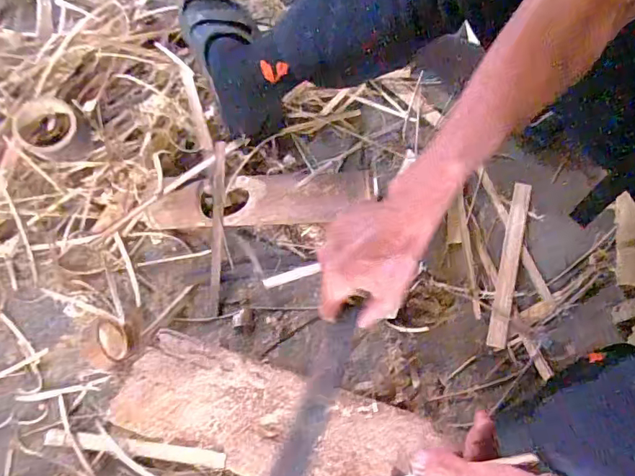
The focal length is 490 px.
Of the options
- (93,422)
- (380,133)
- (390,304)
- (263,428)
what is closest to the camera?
(390,304)

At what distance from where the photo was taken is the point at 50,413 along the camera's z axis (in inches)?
25.85

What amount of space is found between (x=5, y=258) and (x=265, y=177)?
365 millimetres

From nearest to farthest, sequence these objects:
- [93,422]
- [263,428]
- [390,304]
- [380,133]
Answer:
[390,304] → [263,428] → [93,422] → [380,133]

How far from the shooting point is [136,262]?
2.340 feet

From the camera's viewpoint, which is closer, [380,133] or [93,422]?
[93,422]

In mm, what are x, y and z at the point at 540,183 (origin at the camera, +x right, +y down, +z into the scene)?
(311, -77, 638)

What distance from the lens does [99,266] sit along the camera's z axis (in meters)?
0.721

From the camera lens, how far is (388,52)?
743mm

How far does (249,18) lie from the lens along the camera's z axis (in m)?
0.813

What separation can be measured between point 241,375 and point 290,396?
6.4 centimetres

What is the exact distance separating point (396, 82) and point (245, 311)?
1.346ft

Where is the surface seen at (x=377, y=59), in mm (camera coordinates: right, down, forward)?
(96, -276, 752)

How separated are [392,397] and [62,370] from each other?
417 mm

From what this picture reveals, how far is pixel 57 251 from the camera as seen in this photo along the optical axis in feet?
2.395

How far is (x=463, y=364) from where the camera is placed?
1.919 feet

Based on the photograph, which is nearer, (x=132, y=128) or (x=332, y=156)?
(x=332, y=156)

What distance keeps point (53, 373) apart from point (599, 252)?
72.1cm

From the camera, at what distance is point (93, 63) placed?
2.559 ft

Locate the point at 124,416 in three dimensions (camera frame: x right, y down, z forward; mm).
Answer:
(-215, 205, 602)

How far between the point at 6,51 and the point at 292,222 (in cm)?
51.1

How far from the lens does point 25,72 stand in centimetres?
79.7

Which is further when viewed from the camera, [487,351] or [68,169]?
[68,169]
